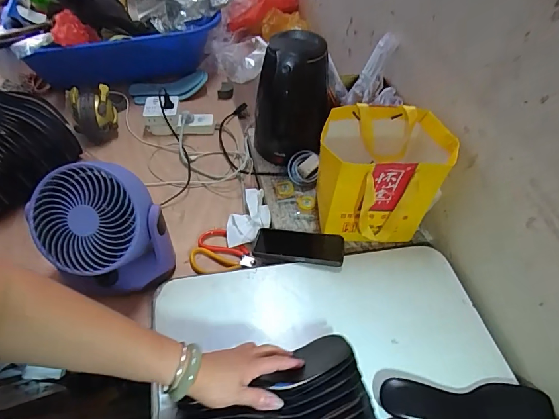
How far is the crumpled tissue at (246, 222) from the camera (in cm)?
77.1
